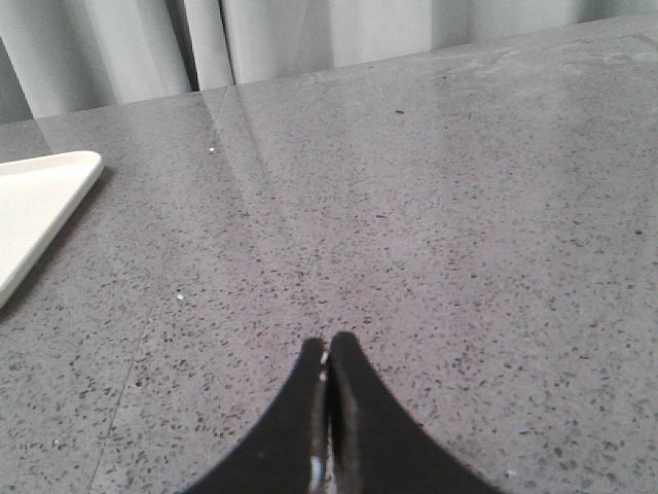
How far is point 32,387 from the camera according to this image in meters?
0.214

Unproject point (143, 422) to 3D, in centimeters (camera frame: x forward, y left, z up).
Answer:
(19.0, 6.8, -6.9)

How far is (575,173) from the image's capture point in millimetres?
300

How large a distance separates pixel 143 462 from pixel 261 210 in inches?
6.86

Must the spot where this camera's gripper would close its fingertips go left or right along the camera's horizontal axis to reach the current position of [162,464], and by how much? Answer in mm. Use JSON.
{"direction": "left", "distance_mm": 58}

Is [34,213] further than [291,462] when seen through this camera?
Yes

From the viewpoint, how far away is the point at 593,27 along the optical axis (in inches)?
22.56

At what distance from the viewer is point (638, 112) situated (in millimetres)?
359

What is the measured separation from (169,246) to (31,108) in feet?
1.384

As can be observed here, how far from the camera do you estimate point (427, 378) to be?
18.7 cm

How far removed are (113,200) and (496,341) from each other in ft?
0.933

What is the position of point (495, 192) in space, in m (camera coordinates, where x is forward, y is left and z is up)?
(0.294, -0.098, 0.024)

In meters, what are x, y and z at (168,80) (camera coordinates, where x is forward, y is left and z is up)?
(0.586, 0.182, 0.178)

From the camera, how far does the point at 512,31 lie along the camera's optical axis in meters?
0.621

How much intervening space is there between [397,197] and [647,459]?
0.189 meters

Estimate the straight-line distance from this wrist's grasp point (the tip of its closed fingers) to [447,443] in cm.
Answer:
6.9

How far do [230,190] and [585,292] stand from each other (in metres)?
0.229

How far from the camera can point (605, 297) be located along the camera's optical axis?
0.686 feet

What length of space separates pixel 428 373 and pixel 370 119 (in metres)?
0.283

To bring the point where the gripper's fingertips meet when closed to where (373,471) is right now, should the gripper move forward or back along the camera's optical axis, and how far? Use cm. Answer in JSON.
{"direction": "back", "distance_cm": 5.2}

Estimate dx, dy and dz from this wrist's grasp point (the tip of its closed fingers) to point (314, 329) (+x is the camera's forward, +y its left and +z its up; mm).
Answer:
(102, 8, -9)

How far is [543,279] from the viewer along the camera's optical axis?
224 mm

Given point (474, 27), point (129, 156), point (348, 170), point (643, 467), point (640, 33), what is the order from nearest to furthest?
1. point (643, 467)
2. point (348, 170)
3. point (129, 156)
4. point (640, 33)
5. point (474, 27)

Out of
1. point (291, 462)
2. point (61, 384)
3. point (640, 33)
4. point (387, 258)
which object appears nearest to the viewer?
point (291, 462)

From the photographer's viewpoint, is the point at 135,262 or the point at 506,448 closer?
the point at 506,448

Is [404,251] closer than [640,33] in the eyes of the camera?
Yes

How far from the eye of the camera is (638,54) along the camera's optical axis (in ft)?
1.533
